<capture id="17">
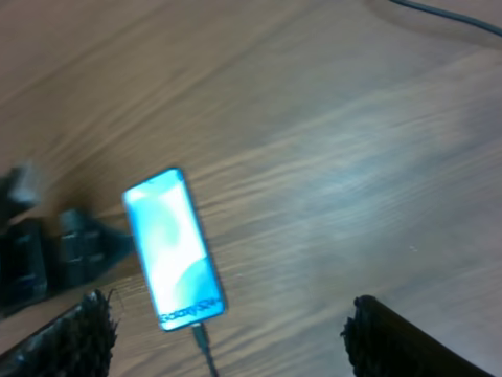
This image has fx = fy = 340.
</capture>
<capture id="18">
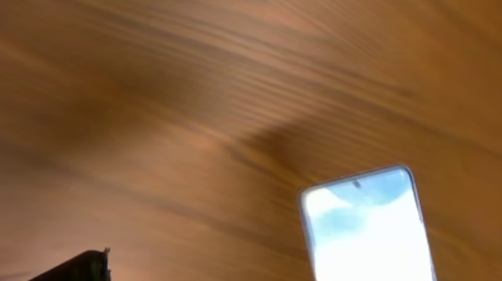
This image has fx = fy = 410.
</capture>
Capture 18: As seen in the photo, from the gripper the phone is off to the right.
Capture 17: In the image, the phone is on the left.
